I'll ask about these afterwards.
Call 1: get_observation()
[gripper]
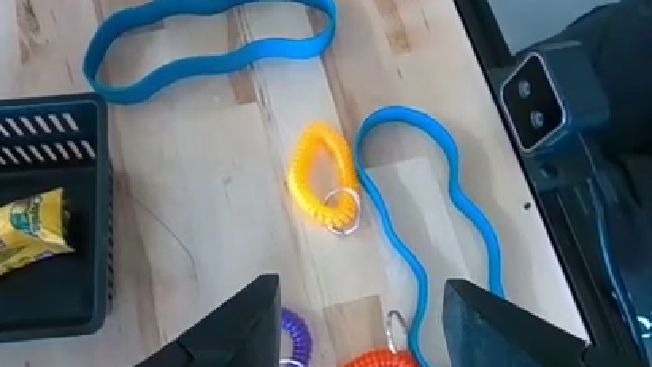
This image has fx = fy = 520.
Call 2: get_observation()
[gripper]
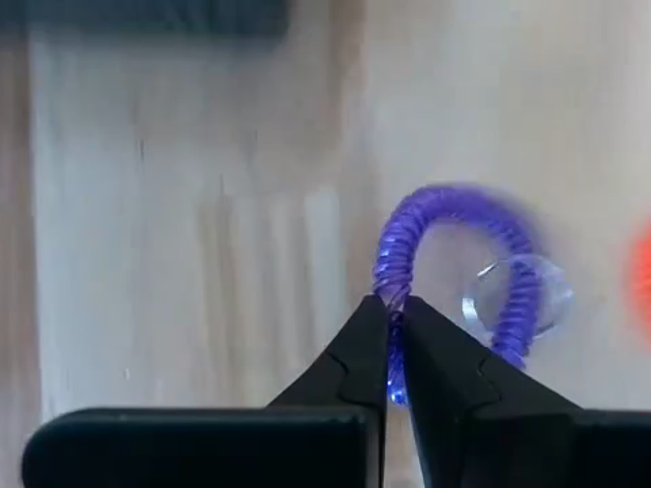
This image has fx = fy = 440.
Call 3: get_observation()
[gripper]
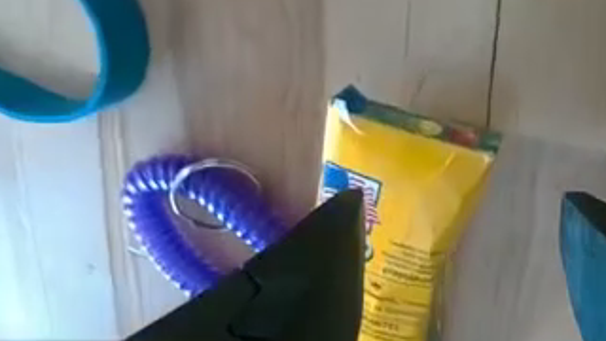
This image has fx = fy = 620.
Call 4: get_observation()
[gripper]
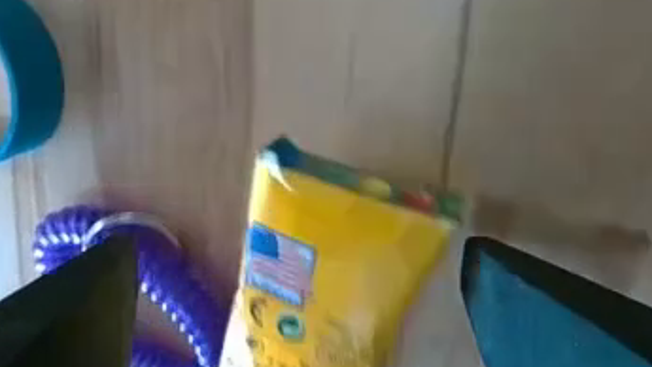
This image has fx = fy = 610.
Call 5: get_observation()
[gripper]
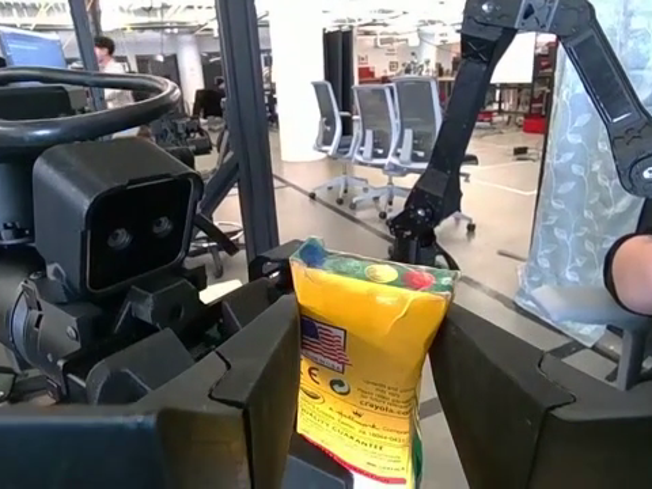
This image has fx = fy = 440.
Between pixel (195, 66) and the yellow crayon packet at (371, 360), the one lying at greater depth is pixel (195, 66).
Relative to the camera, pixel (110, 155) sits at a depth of 15.4 cm.
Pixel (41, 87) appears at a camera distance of 18.4 cm.
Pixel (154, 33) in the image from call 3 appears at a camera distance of 16.2 cm.
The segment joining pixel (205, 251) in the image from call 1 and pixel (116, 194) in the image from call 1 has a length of 6.0 cm.
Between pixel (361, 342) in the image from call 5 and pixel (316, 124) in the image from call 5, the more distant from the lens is pixel (316, 124) in the image from call 5.
